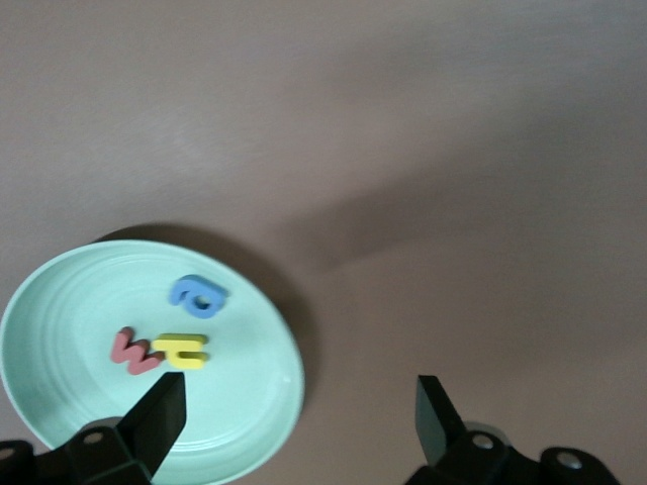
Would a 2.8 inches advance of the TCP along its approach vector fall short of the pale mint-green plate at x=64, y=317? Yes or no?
Yes

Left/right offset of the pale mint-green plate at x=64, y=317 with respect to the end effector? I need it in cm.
Left by 16.9 centimeters

